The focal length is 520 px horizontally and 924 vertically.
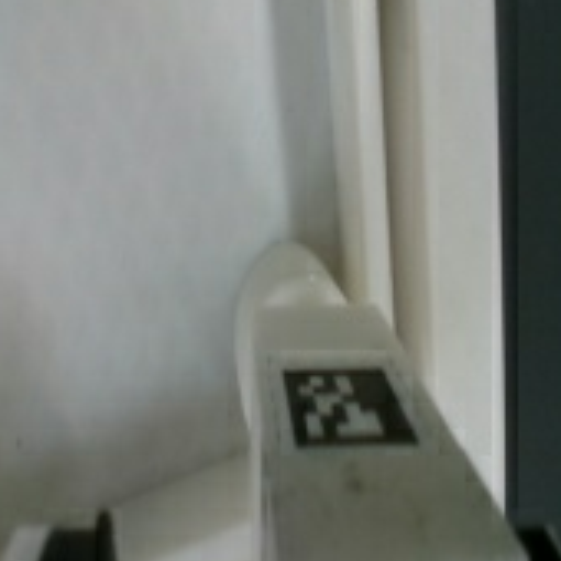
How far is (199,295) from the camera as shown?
0.16 m

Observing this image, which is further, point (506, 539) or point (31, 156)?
point (31, 156)

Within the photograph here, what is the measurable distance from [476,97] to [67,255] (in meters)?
0.12

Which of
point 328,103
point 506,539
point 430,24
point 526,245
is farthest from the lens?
point 526,245

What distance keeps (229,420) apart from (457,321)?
7.0 cm

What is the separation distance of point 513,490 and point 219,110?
0.428 feet

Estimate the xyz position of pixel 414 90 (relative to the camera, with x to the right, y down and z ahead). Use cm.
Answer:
(3.4, -2.7, 13.5)

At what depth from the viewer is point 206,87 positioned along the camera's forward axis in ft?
0.49

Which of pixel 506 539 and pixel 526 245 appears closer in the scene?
pixel 506 539

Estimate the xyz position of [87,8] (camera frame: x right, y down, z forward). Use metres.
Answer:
(-0.053, -0.042, 0.142)

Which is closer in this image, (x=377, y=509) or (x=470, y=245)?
(x=377, y=509)

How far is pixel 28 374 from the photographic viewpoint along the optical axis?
0.495ft

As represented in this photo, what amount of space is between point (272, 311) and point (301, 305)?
0.02m

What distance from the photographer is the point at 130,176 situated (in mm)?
150

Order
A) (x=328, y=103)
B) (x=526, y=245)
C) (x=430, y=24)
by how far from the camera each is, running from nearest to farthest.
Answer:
(x=430, y=24) < (x=328, y=103) < (x=526, y=245)

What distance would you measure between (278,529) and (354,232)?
0.09 m

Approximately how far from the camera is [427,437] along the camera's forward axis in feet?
0.28

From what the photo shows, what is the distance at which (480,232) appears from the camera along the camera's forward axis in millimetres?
142

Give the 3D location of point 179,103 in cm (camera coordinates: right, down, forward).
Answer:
(-2.9, -2.9, 15.0)

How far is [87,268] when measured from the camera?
0.15 metres

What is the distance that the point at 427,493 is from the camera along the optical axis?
0.249 ft

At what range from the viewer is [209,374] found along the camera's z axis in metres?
0.16

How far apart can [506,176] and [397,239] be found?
0.05 m
